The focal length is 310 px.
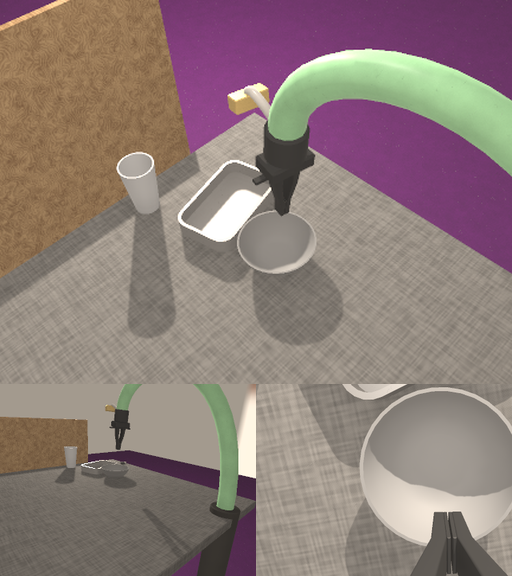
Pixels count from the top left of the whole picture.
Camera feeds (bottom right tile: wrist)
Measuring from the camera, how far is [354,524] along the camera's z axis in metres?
0.330

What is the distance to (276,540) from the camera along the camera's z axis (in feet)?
1.147

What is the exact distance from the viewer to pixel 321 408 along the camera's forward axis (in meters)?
0.308

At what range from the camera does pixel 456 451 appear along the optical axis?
0.290m

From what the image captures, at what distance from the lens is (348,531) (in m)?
0.333

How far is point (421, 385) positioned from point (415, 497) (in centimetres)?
10.8

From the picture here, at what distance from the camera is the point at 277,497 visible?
338 millimetres

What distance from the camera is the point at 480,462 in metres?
0.286

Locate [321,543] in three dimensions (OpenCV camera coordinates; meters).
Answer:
(-0.064, 0.066, 0.341)

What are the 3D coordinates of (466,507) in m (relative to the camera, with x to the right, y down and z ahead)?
(0.078, 0.026, 0.290)

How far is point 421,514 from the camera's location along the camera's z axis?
0.972 feet

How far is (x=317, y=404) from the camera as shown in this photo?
1.009ft

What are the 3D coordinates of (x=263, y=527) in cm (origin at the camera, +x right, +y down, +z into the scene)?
(-12.5, 4.9, 34.9)
